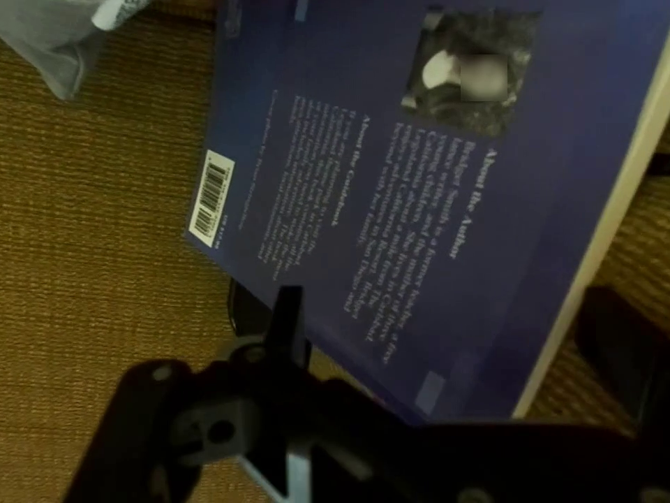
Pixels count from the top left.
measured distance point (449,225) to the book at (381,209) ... 3.3 cm
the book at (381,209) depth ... 20.3 cm
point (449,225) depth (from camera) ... 18.0 cm
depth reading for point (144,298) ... 33.5 cm
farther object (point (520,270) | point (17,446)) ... point (17,446)
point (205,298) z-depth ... 34.2 cm
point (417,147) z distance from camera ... 19.3 cm
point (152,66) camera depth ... 28.9 cm
